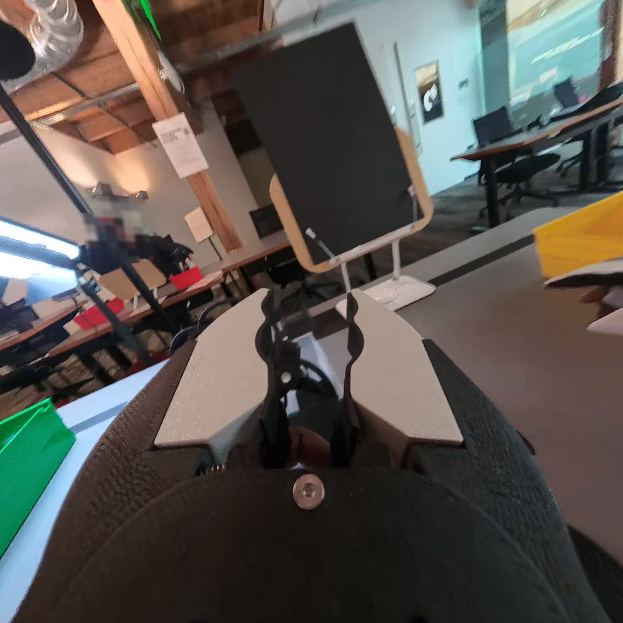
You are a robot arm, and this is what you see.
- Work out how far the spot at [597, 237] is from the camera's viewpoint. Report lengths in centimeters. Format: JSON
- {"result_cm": 40.8}
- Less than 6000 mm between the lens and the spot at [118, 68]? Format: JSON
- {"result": true}
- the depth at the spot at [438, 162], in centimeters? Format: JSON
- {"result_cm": 478.4}
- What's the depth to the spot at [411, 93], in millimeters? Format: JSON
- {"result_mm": 4304}
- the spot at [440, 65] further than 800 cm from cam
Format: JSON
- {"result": false}
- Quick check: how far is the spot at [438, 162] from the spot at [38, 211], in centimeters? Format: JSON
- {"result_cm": 646.4}
